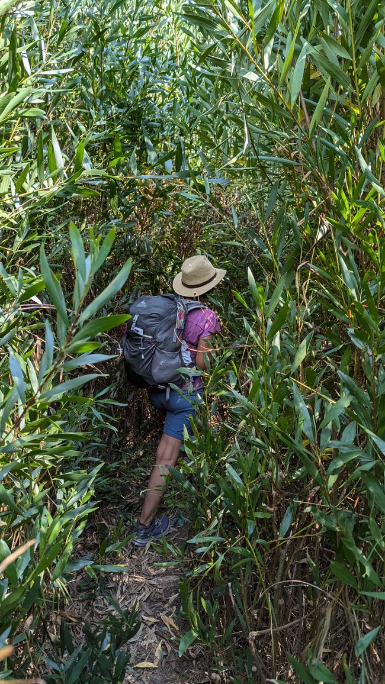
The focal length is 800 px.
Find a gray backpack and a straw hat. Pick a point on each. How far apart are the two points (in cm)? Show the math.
Gray backpack: pixel (157, 341), depth ≈ 432.1 cm
Straw hat: pixel (196, 277), depth ≈ 445.6 cm
Offset in the image plane ≈ 41.4 cm
Depth offset = 445.6 − 432.1 = 13.5 cm
Straight-line distance = √(offset in the image plane² + depth offset²) = √(41.4² + 13.5²) = 43.5 cm
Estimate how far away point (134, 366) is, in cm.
437.0
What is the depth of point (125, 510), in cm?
456.6
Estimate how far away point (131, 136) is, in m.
4.305
